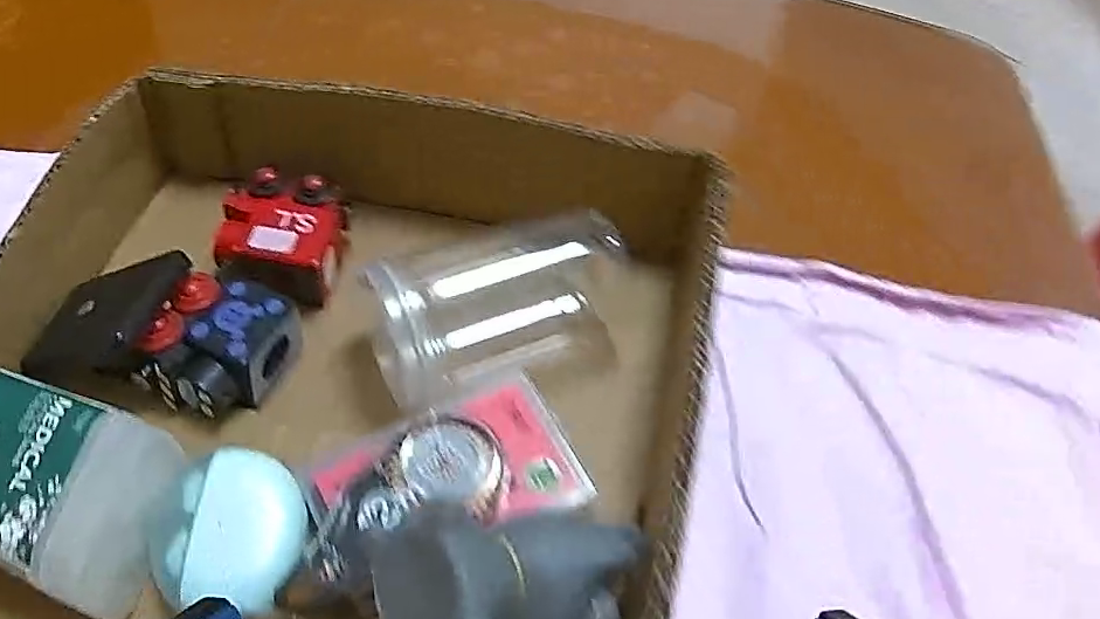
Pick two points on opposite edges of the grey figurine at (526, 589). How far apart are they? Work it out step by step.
Physical size: about 6.2 cm
Edges: (375, 592), (611, 588)
Size in pixels = sqrt((611 - 375)^2 + (592 - 588)^2) = 236 px
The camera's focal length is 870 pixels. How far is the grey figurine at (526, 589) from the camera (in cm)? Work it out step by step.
Depth = focal length * physical size / size in pixels = 870 * 6.2 / 236 = 22.9 cm
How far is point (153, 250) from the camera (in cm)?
34.6
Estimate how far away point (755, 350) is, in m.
0.351
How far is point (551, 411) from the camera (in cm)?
31.6
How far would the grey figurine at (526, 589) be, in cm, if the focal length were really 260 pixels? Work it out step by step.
Depth = focal length * physical size / size in pixels = 260 * 6.2 / 236 = 6.8 cm
